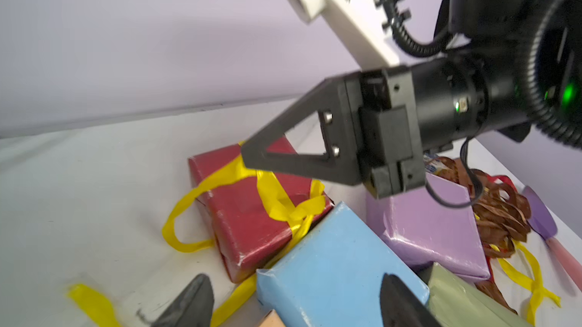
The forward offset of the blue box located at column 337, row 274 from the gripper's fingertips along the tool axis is 12 cm.
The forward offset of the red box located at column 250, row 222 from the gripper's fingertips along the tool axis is 15 cm.
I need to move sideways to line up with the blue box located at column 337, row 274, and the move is 4 cm to the right.
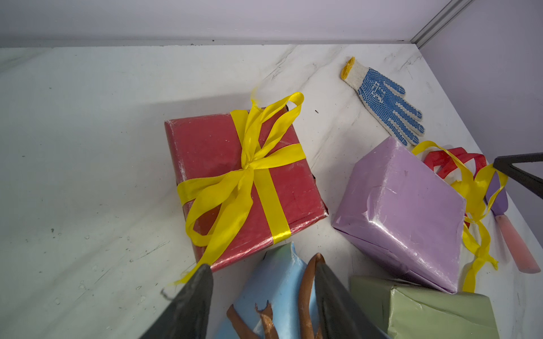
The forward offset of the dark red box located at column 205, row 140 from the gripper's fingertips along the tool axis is 11 cm.
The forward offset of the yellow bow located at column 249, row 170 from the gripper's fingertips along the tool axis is 10 cm.
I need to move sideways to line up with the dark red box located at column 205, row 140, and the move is 6 cm to the left.
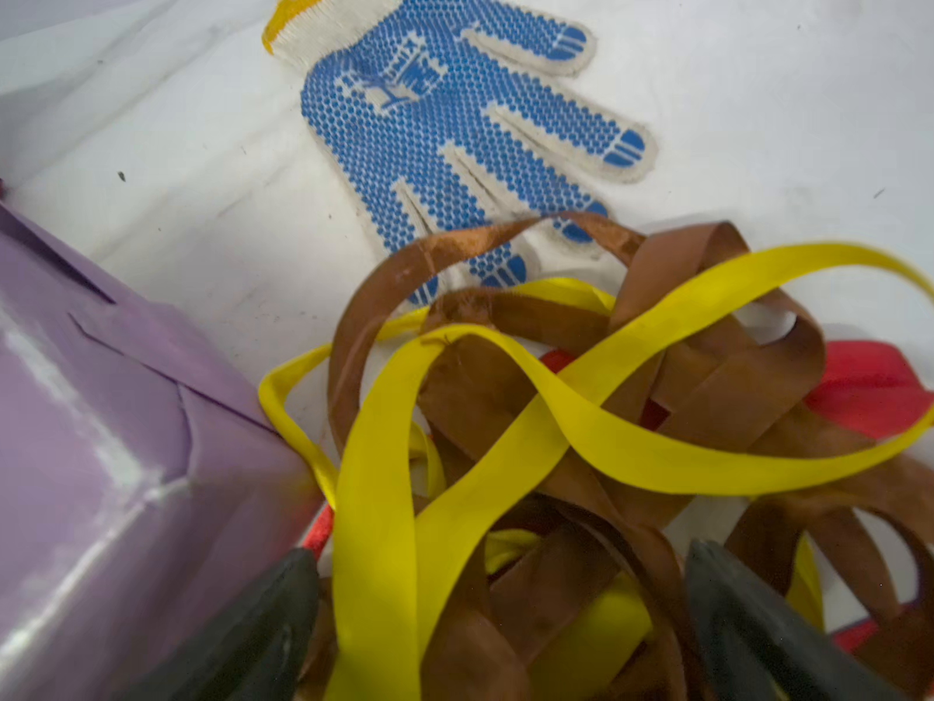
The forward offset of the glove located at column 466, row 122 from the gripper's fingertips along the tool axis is 15 cm.
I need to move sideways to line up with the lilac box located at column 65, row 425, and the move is 9 cm to the left.
